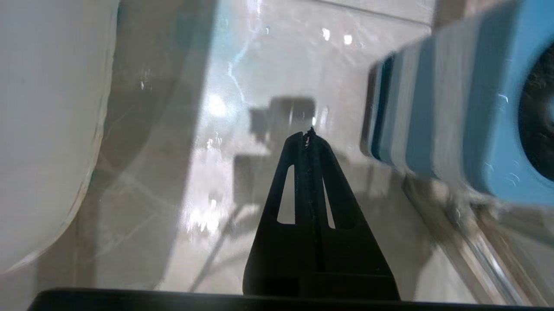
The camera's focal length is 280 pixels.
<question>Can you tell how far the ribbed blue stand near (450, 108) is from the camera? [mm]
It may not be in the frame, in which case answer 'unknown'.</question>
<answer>162 mm</answer>
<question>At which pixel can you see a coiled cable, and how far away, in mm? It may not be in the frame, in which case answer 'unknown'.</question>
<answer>unknown</answer>
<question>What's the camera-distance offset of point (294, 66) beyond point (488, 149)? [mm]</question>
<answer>132 mm</answer>
